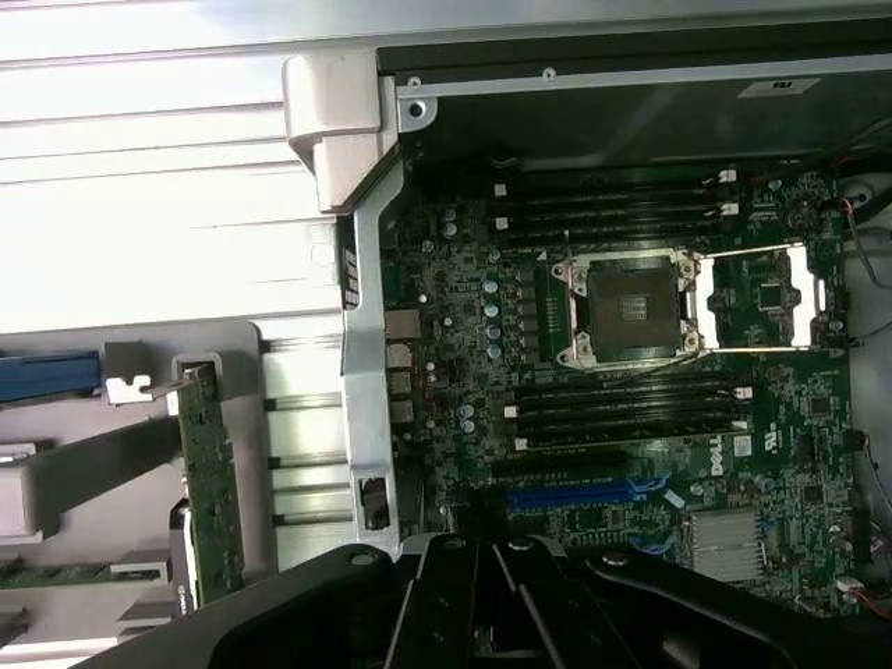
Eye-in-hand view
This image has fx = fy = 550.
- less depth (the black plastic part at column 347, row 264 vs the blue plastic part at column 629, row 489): The black plastic part.
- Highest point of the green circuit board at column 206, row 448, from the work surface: 3.1 inches.
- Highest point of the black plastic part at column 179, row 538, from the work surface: 3.2 inches.
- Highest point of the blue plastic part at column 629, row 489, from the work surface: 1.1 inches.
